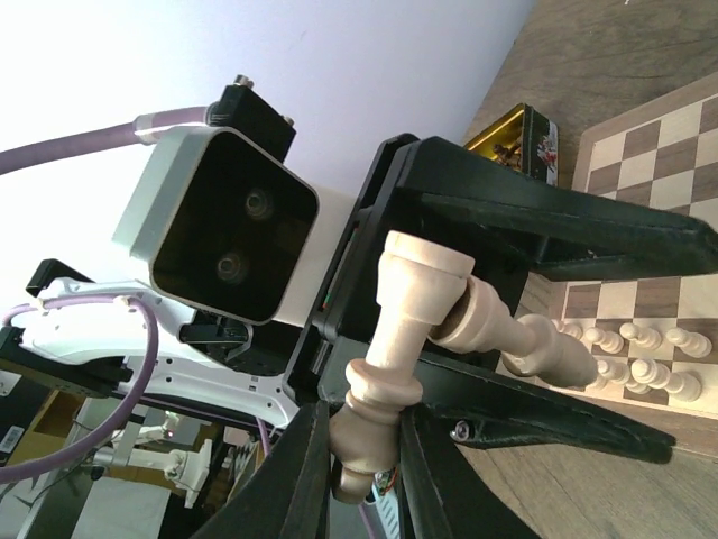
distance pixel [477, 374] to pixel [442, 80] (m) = 0.76
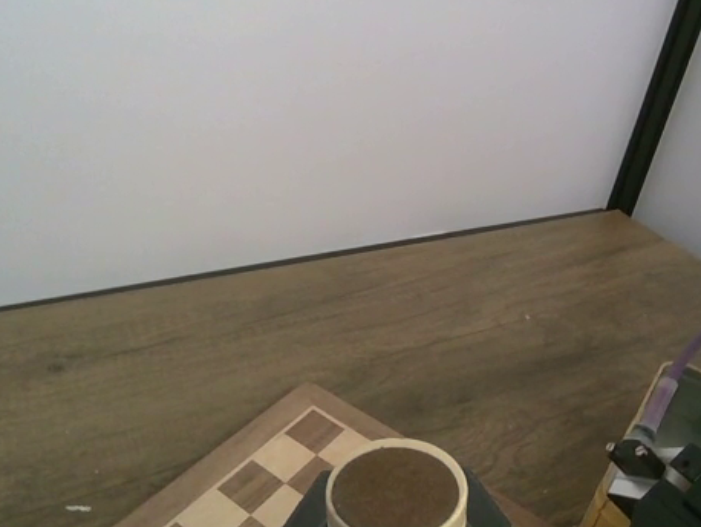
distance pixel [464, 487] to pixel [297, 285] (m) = 0.56
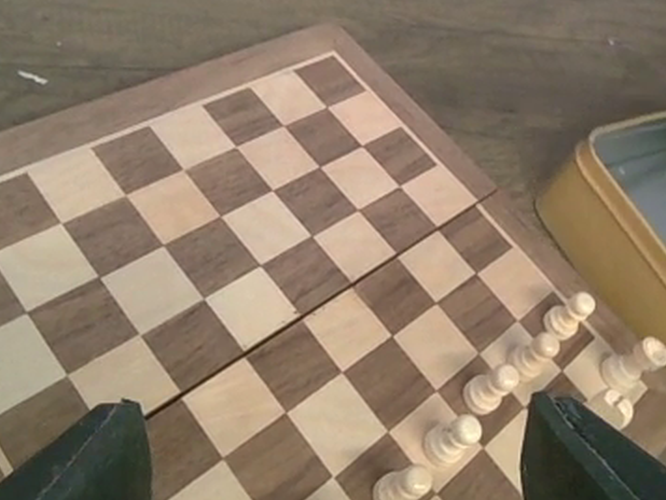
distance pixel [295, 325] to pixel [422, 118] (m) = 0.16
